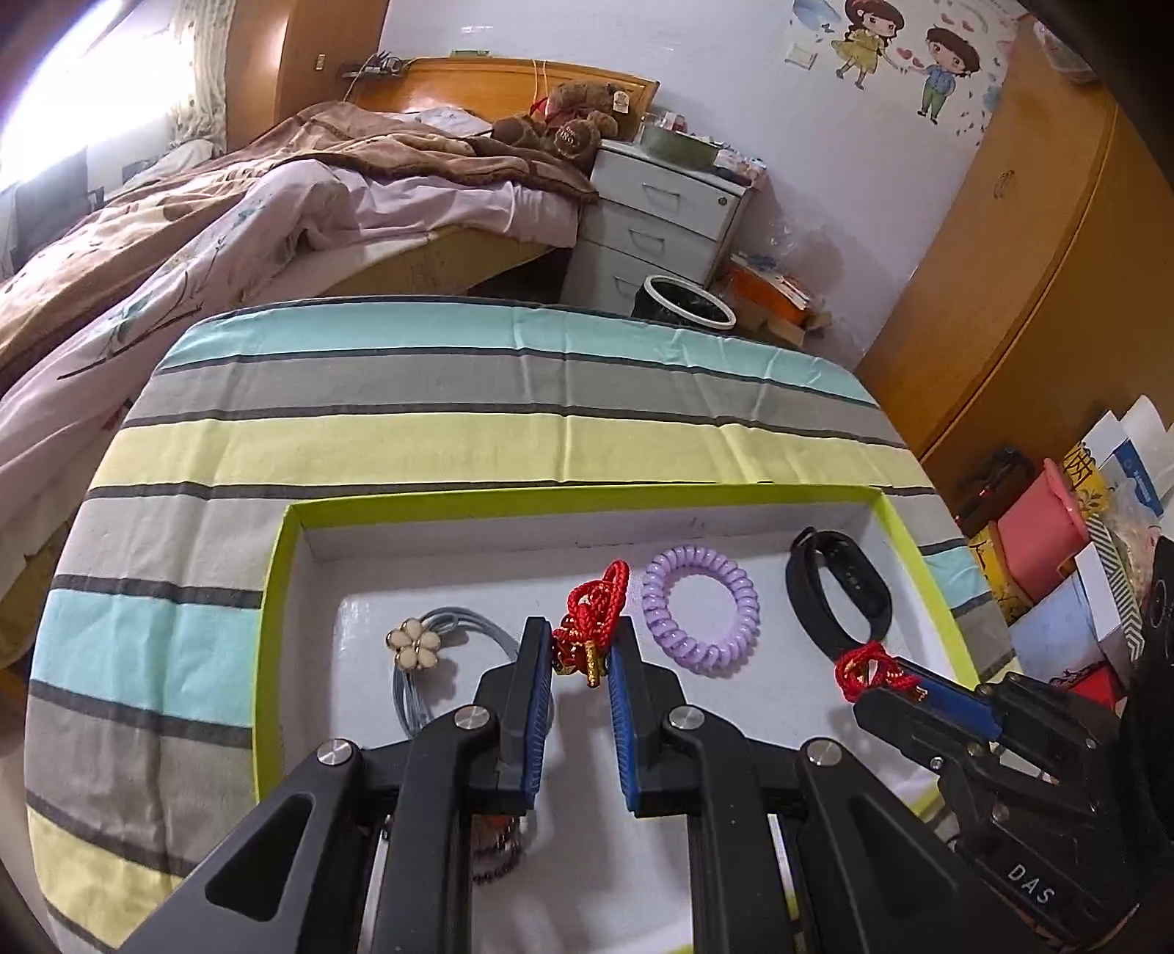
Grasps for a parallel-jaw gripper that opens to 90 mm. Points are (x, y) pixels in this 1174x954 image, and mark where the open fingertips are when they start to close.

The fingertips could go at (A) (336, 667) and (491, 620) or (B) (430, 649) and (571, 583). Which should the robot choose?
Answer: A

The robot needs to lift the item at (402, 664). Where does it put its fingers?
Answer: [[362, 666], [472, 639]]

